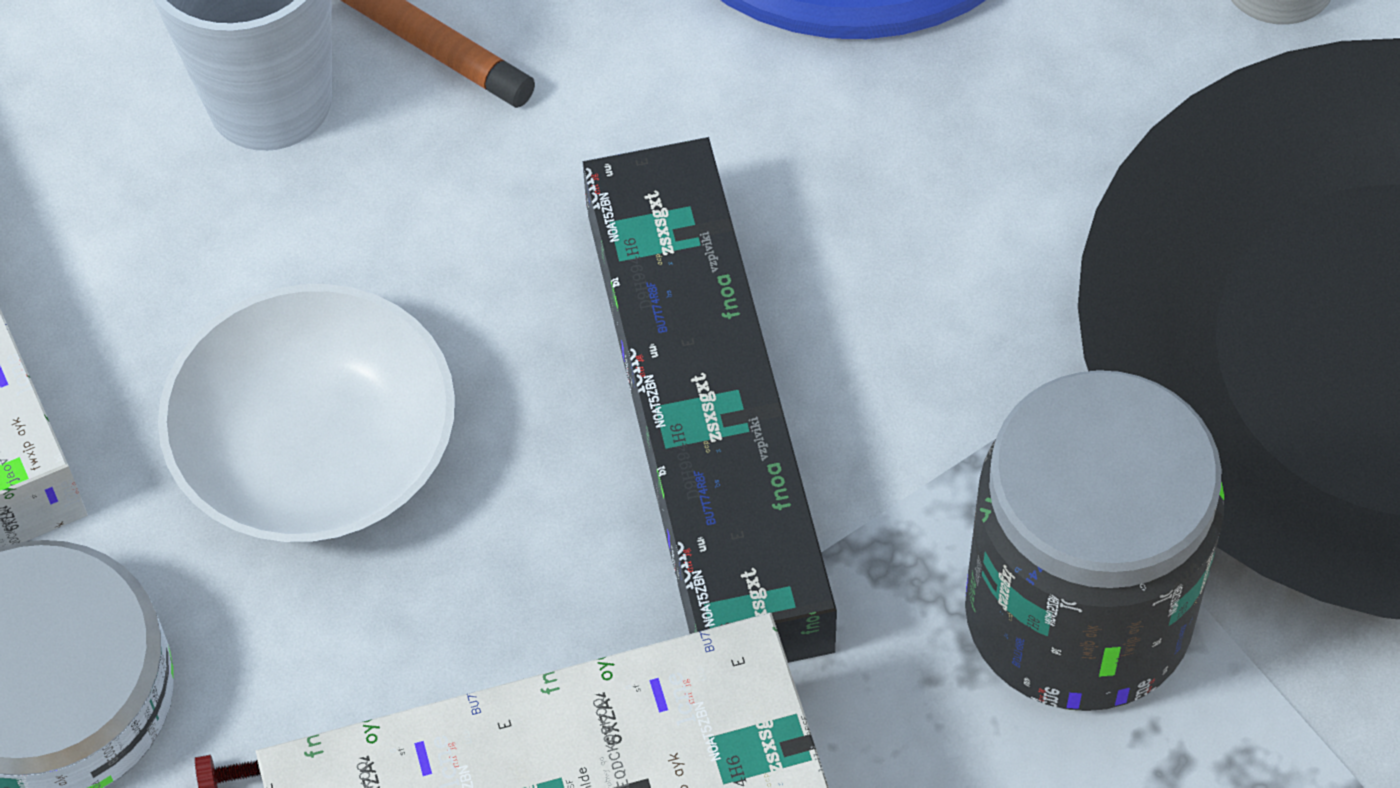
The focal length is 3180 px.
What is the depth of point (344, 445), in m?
1.11
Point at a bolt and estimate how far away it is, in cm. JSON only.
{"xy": [222, 773], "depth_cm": 104.8}
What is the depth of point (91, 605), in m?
1.05
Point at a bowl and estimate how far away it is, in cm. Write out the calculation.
Position in the image: (306, 412)
Edge pixels: (165, 460), (447, 366)
Size in pixels = sqrt((447 - 165)^2 + (460 - 366)^2) = 297 px
True size: about 10.2 cm
Depth = focal length * true size / size in pixels = 3180 * 10.2 / 297 = 109.2 cm
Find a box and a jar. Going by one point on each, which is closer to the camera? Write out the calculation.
Box: at (707, 397), depth: about 108.6 cm
Jar: at (1093, 540), depth: about 97.7 cm
Comparison: 97.7 < 108.6
Closer to the camera: jar
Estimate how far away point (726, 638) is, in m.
1.01
